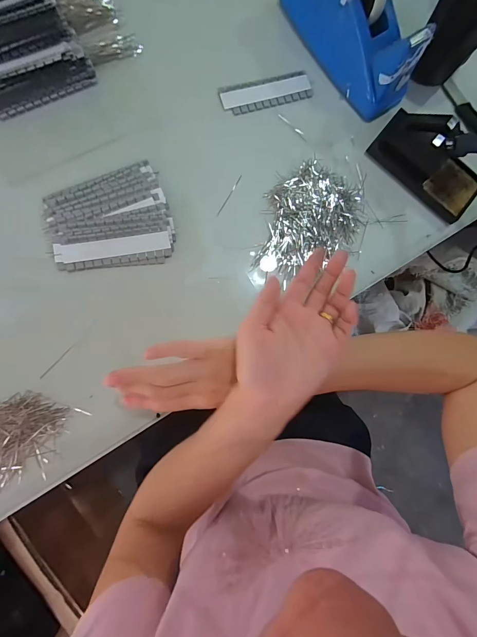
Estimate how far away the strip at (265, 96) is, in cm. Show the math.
Edges: (221, 103), (311, 84)
Physical size ~ 12.5 cm
Size in pixels = sqrt((311 - 221)**2 + (103 - 84)**2) = 92 px
Focal length ~ 330 px
Depth = focal length * physical size / size in pixels = 330 * 12.5 / 92 = 44.8 cm
